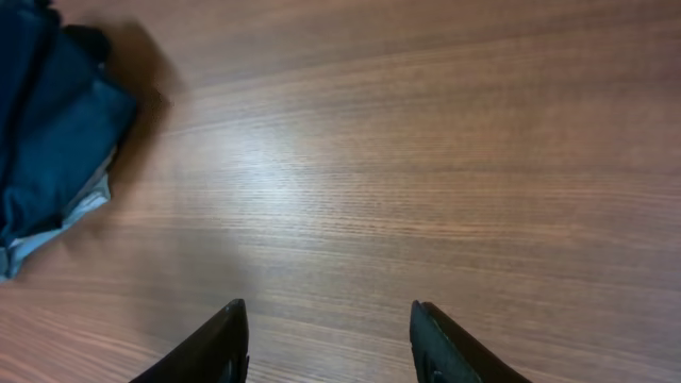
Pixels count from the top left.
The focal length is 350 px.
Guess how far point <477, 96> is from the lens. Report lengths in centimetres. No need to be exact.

26 cm

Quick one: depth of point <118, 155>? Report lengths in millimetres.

415 mm

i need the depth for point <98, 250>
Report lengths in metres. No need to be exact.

0.42 m

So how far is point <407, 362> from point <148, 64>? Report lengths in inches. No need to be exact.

17 in

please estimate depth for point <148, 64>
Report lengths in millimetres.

407 mm

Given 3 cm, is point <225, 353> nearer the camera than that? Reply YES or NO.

NO

